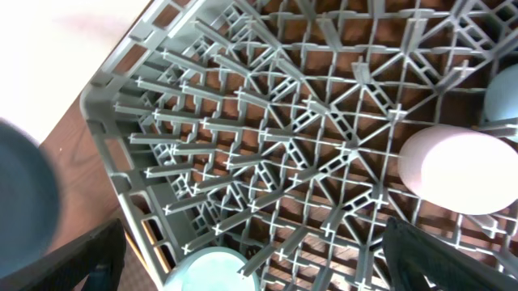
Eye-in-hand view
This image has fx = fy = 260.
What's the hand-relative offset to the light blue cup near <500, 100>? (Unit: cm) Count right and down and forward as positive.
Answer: [+20.3, -1.4, +14.2]
